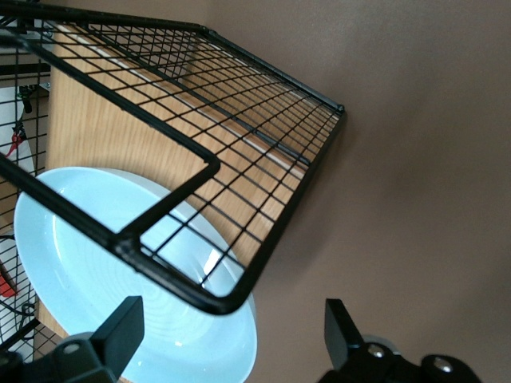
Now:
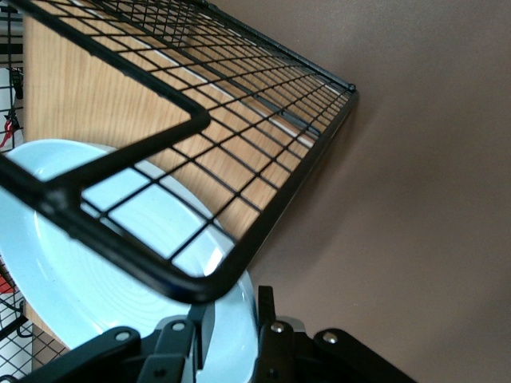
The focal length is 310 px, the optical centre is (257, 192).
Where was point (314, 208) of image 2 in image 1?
[307, 216]
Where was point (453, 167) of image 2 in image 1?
[433, 181]
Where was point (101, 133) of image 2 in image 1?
[118, 159]
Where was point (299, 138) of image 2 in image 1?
[291, 170]
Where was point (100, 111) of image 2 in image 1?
[117, 140]
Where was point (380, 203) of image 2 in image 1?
[367, 212]
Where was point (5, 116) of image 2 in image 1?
[13, 128]
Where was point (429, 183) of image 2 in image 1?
[411, 194]
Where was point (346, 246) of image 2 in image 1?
[337, 251]
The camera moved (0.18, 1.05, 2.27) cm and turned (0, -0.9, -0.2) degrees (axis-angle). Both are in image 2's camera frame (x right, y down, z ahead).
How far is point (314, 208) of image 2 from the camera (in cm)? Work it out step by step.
In image 1: (307, 216)
Lens distortion: small
Without the rotation = (307, 216) rotated by (0, 0.9, 0.2) degrees = (312, 216)
Parallax in y = 216 - 208 = 8 px, too small to triangulate
Depth ~ 31.6 cm
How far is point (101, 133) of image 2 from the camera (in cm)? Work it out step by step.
In image 1: (118, 159)
Lens distortion: small
Without the rotation = (118, 159) rotated by (0, 0.9, 0.2) degrees = (124, 159)
Parallax in y = 159 - 133 = 26 px
Pixels from centre = 159 - 192 = -33 px
Depth = (focal length * move down - pixels from centre * move ahead) / parallax = (310 * 1.05 - (-33) * 2.27) / 26 = (325.5 - (-74.91)) / 26 = 400.41 / 26 = 15.4 cm
